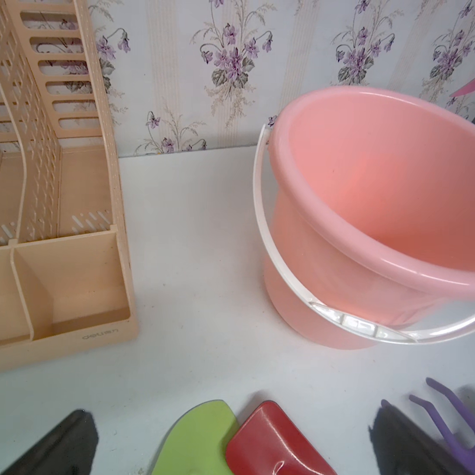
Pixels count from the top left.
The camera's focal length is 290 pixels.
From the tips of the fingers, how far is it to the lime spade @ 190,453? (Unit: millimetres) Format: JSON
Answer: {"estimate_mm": 193}
